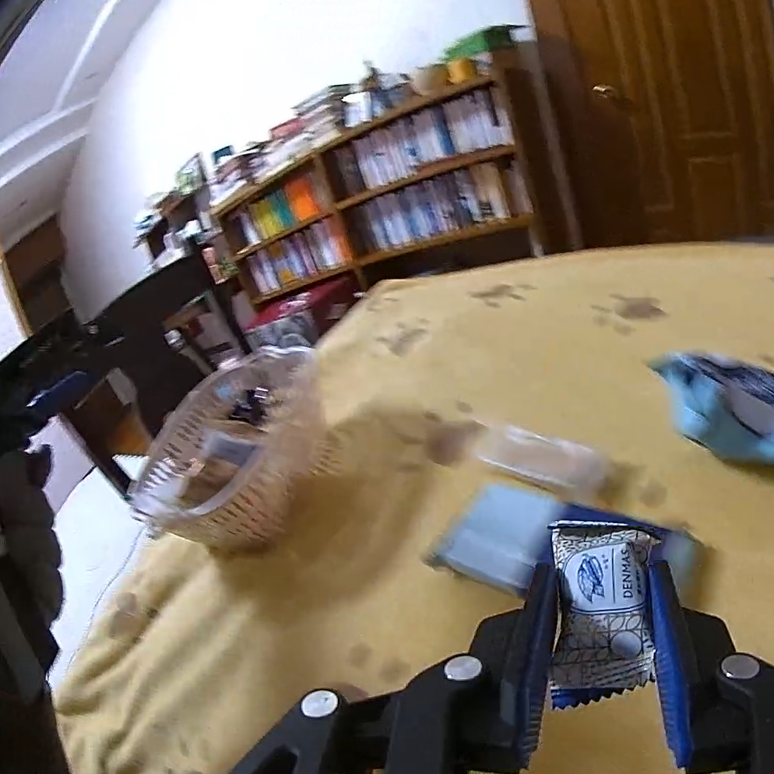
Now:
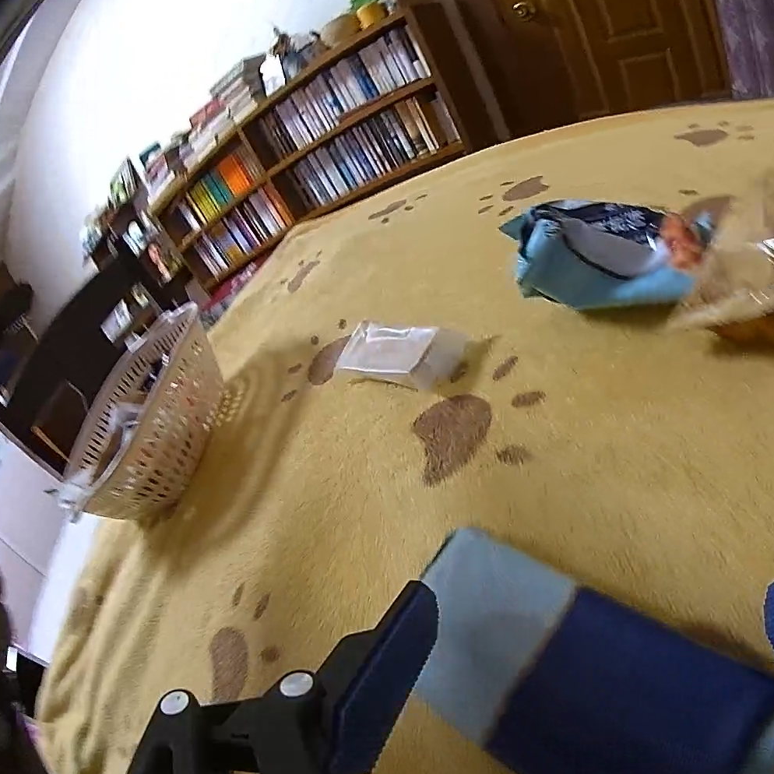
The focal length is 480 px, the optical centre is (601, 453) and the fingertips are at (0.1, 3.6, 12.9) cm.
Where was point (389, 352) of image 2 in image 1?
[542, 459]
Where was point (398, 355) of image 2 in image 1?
[553, 464]
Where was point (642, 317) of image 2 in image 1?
[772, 471]
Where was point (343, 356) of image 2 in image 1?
[480, 446]
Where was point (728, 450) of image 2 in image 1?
out of view
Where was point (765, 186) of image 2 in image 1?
out of view
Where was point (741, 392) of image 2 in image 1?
out of view
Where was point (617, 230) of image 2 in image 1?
[757, 393]
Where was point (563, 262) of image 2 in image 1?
[721, 418]
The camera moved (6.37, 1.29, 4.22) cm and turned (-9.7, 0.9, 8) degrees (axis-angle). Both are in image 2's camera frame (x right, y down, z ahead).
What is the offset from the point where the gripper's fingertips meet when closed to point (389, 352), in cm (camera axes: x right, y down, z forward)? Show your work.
Match in image 1: (542, 459)
Lens distortion: too large to triangulate
Depth ≈ 21.4 cm
Right of the camera ≈ -10.3 cm
Down from the camera ≈ -4.9 cm
Offset = (right, down, depth) - fingertips = (-10.3, -4.9, 21.4) - (0.1, 3.6, 12.9) = (-10.4, -8.5, 8.5) cm
Between the fingers? no
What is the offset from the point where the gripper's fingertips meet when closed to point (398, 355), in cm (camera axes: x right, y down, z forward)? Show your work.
Match in image 1: (553, 464)
Lens distortion: too large to triangulate
Depth ≈ 21.0 cm
Right of the camera ≈ -9.6 cm
Down from the camera ≈ -4.7 cm
Offset = (right, down, depth) - fingertips = (-9.6, -4.7, 21.0) - (0.1, 3.6, 12.9) = (-9.7, -8.3, 8.1) cm
Between the fingers? no
